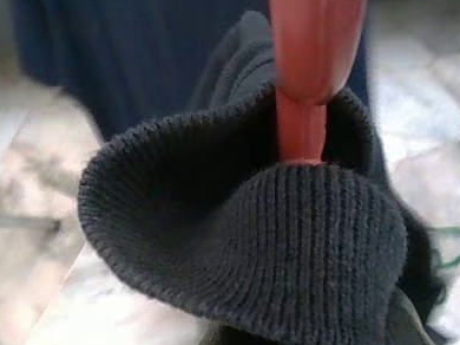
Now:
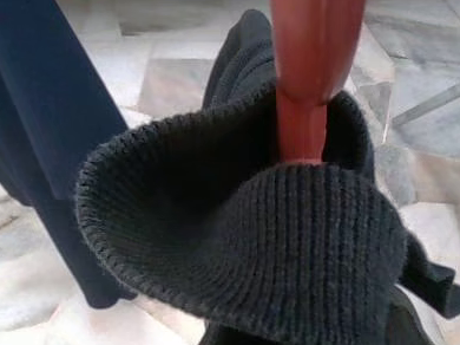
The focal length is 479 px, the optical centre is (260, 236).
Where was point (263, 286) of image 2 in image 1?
on the gripper
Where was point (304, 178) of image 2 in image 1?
on the gripper
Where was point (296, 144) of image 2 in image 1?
on the gripper
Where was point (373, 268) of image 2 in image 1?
on the gripper
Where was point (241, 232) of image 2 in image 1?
on the gripper
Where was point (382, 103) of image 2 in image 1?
out of view
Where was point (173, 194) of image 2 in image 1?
on the gripper
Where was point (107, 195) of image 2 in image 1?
on the gripper
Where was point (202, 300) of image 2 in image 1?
on the gripper
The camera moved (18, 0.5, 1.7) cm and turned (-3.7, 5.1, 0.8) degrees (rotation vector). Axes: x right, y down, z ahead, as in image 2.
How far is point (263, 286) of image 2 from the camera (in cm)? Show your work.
In image 1: it moves with the camera, so can't triangulate
Depth ≈ 6.0 cm
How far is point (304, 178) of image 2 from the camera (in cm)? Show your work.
In image 1: it moves with the camera, so can't triangulate
Depth ≈ 6.2 cm
